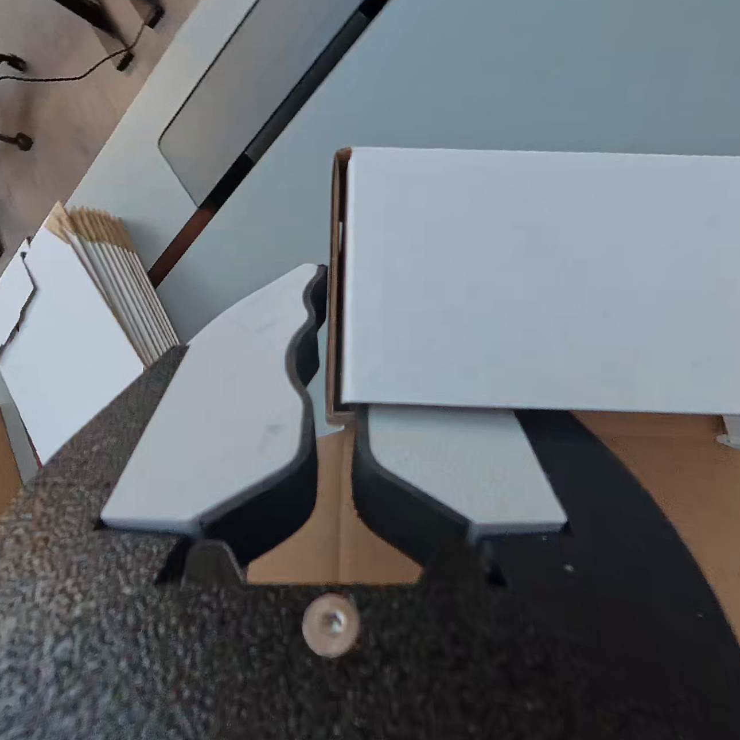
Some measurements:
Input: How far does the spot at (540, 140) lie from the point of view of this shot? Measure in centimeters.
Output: ~26.9 cm
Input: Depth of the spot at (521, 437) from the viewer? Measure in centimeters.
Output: ~7.9 cm
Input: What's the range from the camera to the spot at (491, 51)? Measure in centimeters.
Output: ~27.6 cm
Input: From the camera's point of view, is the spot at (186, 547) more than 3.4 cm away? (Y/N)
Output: Y
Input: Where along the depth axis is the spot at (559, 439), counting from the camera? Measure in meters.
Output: ~0.080 m
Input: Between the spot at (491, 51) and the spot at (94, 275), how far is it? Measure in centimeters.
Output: ~34.3 cm
